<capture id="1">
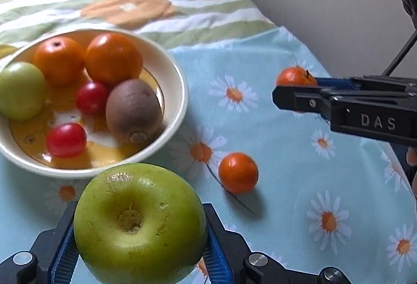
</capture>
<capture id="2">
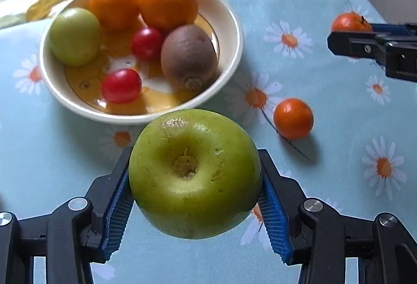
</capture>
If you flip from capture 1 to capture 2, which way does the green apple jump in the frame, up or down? up
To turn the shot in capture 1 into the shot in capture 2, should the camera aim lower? yes
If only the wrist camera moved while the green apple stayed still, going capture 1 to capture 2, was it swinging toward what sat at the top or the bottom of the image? the bottom
